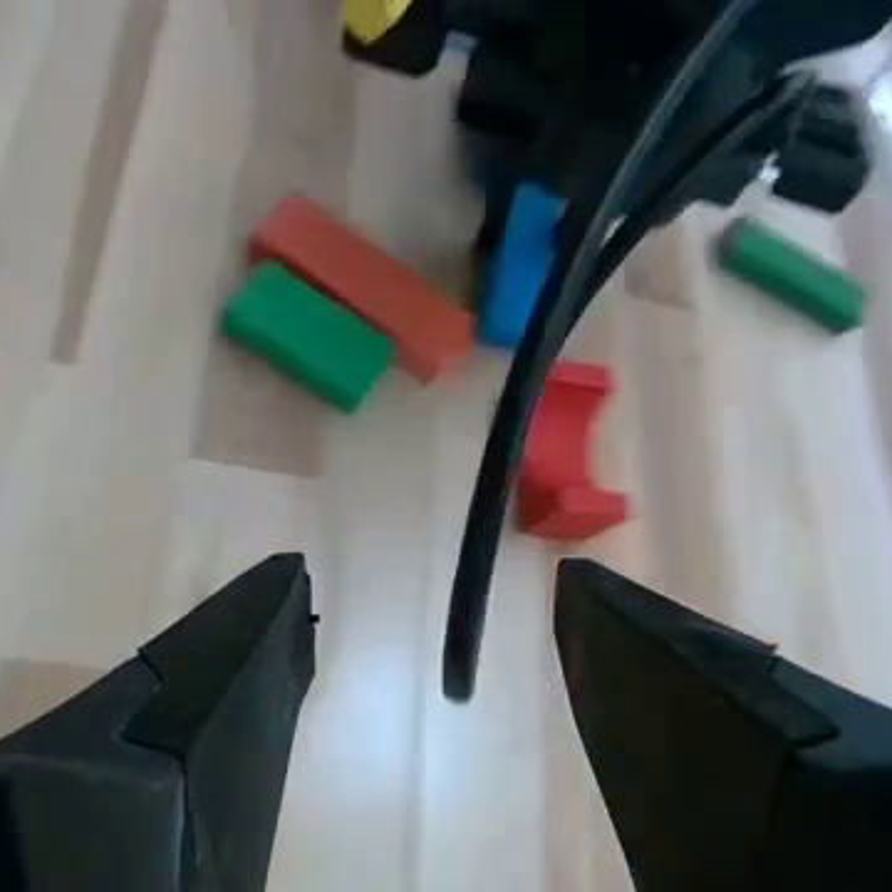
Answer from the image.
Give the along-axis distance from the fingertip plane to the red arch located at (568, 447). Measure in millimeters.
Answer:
191mm
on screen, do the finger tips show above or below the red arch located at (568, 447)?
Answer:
below
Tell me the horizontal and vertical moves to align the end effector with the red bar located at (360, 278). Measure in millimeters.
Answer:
11mm left / 8mm up
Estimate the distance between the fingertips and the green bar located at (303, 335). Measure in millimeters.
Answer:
195mm
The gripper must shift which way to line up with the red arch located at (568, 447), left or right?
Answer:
right
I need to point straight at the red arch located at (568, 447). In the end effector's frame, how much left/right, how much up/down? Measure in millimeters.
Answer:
68mm right / 51mm down
